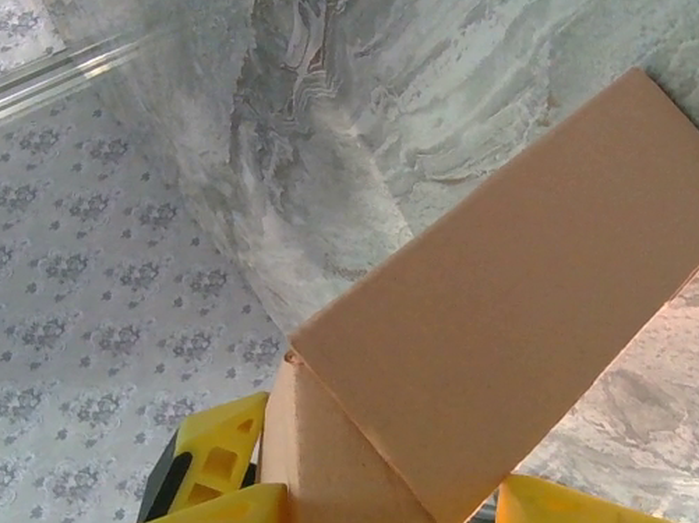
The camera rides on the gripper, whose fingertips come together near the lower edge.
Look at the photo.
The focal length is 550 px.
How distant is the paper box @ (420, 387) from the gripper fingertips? The fingertips are 0.9 in from the paper box @ (420, 387).
